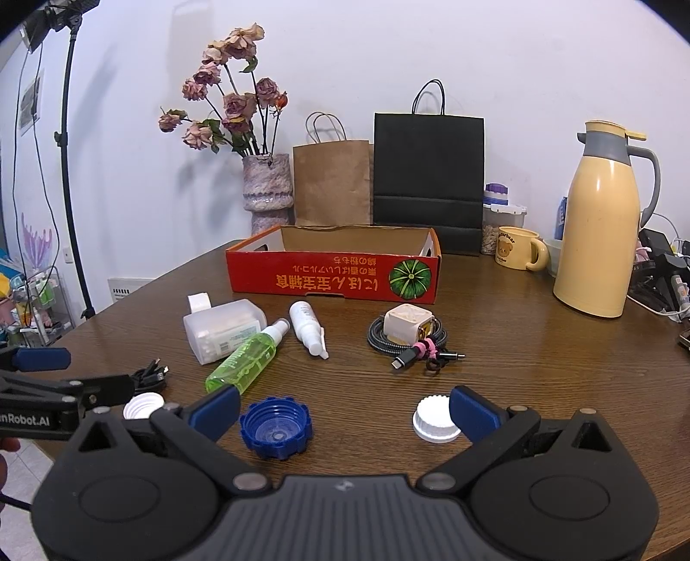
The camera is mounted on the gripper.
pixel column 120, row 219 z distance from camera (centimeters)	101.5
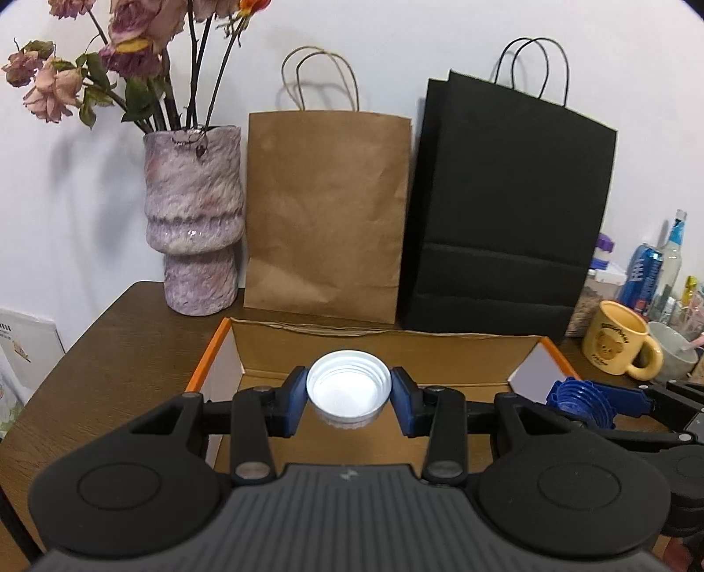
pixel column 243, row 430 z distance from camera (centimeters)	7.5
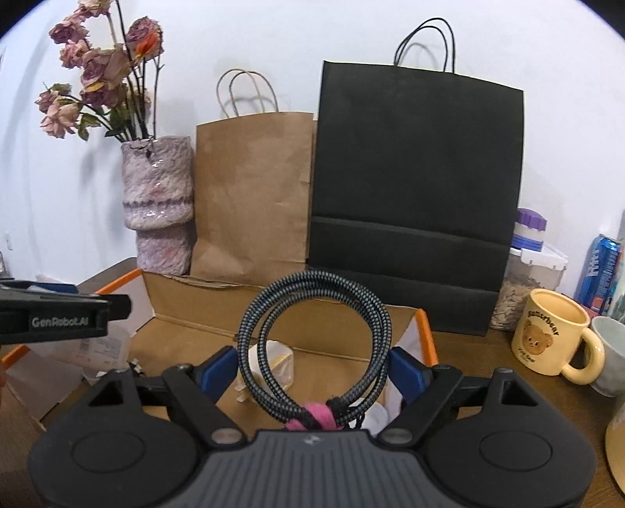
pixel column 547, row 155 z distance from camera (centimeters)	32.1
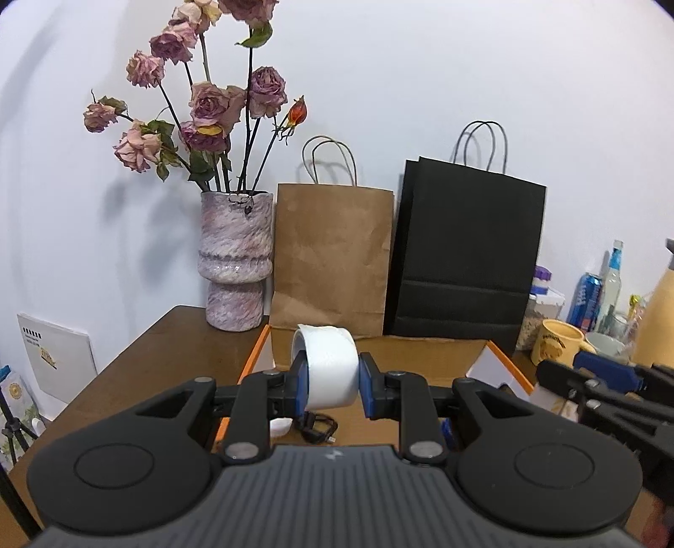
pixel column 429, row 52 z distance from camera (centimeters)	48.1
